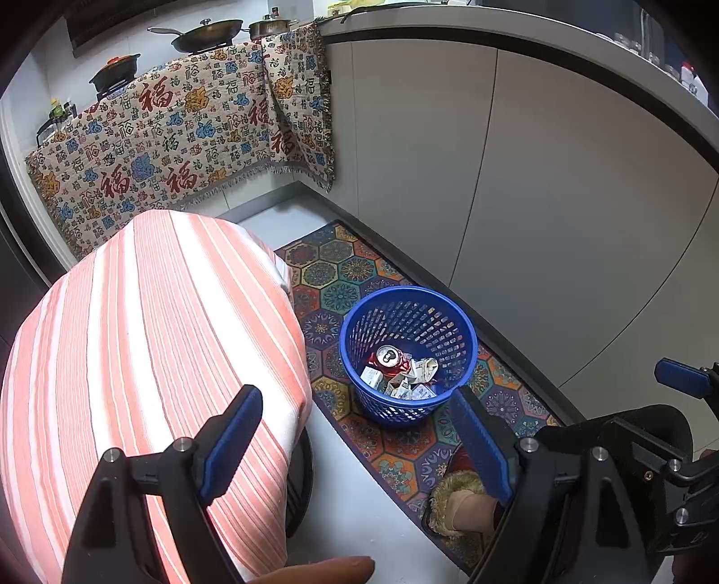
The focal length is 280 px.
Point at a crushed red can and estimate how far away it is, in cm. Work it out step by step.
Position in the image: (388, 357)
Edge pixels: (375, 351), (407, 372)
Span in pixels = √((407 - 375)² + (372 - 351)²) = 38 px
Actual span ≈ 9.4 cm
Distance = focal length × actual span / span in pixels = 280 × 9.4 / 38 = 69.3 cm
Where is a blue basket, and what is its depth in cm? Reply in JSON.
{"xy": [413, 319], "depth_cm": 64.1}
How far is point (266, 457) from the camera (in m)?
0.189
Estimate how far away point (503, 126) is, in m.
0.366
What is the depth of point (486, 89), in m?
0.339
